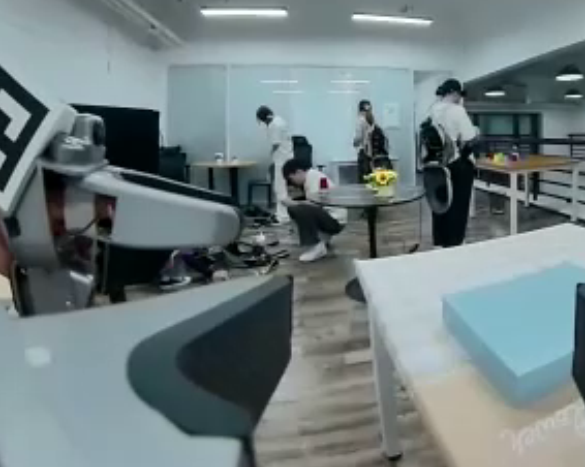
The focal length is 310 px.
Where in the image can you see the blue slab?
(538, 331)

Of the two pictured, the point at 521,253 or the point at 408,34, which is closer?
the point at 521,253

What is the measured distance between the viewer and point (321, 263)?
287.4 centimetres

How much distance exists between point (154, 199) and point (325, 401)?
4.681ft

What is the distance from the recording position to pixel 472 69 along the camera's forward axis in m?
4.338

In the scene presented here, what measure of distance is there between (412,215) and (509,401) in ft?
12.807

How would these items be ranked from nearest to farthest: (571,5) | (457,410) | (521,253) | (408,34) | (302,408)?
(457,410) → (521,253) → (302,408) → (571,5) → (408,34)

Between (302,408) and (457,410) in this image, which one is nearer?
(457,410)

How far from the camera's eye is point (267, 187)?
516.6 centimetres

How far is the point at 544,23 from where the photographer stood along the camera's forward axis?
230.3cm

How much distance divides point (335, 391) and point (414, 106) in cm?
502.9

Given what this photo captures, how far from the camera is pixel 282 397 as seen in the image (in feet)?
4.803

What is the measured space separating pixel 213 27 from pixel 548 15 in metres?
5.299

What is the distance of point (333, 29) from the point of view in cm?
471.4

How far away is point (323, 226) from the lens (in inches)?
113.97

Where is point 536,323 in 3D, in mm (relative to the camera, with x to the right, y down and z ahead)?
(345, 165, 391)

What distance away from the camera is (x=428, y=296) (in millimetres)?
666

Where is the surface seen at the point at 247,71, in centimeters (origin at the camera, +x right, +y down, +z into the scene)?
(-92.2, -262.5, 506.2)
